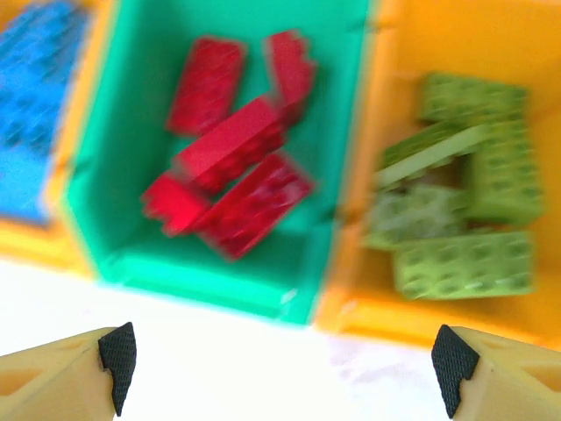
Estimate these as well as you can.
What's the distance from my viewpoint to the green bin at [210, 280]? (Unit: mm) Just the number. 179
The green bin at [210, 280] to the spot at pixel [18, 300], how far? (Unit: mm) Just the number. 148
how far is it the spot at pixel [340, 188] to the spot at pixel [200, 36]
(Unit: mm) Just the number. 149
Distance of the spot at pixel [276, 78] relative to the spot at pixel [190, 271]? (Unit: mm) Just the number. 120
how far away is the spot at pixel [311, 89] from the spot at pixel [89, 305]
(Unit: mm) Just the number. 203
